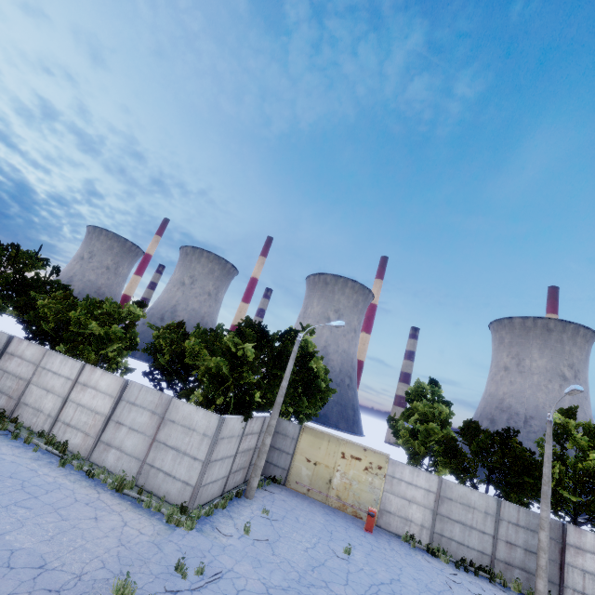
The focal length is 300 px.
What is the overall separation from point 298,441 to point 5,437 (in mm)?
15027

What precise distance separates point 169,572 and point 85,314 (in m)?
17.2

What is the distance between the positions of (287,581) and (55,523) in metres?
7.35

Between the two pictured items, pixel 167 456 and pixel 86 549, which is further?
pixel 167 456

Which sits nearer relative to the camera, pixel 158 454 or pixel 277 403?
pixel 158 454

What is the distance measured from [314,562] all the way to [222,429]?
608 centimetres

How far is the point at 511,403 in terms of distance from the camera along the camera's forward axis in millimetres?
76062

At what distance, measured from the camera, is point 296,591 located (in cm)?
932

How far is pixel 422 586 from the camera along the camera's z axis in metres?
12.3

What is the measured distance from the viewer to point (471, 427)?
2148cm

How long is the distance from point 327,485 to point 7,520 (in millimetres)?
15384

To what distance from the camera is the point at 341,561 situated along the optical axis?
12.0 m

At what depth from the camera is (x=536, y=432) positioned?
6950 centimetres

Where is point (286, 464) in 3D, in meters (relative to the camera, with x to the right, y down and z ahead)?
(-0.70, 10.93, 19.48)

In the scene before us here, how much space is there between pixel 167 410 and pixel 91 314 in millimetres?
12739

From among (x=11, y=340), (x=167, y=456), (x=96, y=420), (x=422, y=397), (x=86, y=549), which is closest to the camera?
(x=86, y=549)

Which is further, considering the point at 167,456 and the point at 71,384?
the point at 71,384

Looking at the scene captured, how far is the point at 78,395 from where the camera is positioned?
14.8m

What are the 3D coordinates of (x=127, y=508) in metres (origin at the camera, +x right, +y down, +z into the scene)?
(-6.17, 7.66, 10.82)

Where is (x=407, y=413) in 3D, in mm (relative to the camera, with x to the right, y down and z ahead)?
(11468, 12049, 30969)

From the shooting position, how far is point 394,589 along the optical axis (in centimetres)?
1130

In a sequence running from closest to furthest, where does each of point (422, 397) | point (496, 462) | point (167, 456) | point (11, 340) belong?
point (167, 456)
point (11, 340)
point (496, 462)
point (422, 397)

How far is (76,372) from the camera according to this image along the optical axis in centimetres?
1520
